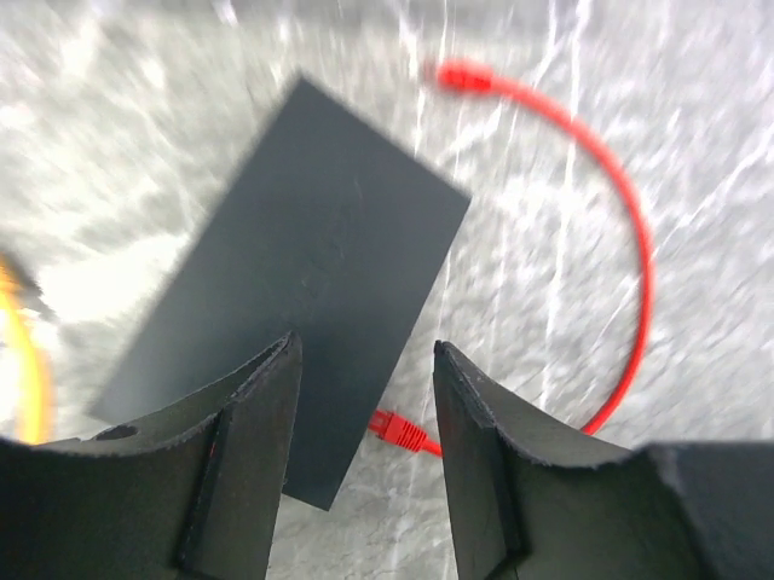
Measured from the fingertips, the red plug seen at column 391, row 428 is 80 mm away.
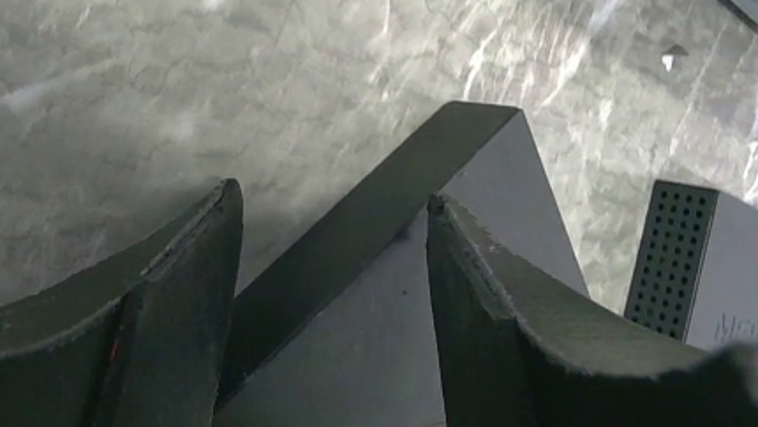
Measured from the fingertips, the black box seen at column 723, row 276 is 185 mm away.
